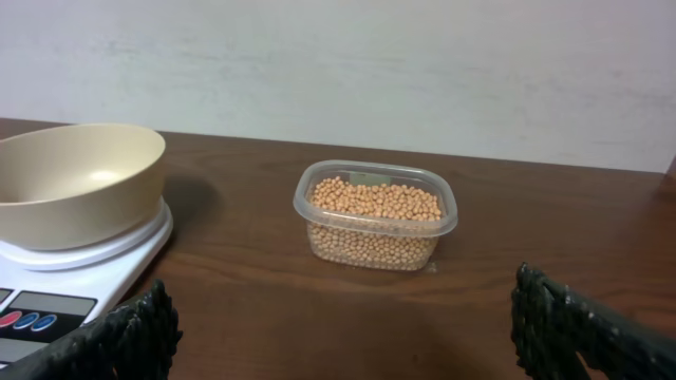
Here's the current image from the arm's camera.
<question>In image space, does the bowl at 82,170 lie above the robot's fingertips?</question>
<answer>Yes.</answer>
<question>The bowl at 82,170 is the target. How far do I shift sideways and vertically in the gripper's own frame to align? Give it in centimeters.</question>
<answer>The alignment correction needed for the bowl at 82,170 in the end effector's frame is 28.5 centimetres to the left and 6.9 centimetres down.</answer>
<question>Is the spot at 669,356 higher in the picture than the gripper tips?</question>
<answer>No.</answer>
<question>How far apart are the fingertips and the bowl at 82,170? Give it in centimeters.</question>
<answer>The separation between the fingertips and the bowl at 82,170 measures 40.6 centimetres.</answer>
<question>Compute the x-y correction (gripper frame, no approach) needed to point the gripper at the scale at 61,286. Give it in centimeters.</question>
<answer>The in-plane displacement from the gripper axis to the scale at 61,286 amounts to 22.7 centimetres to the left and 12.0 centimetres down.</answer>
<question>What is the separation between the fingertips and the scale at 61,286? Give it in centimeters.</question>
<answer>The scale sits 29.7 centimetres from the gripper's fingertips.</answer>
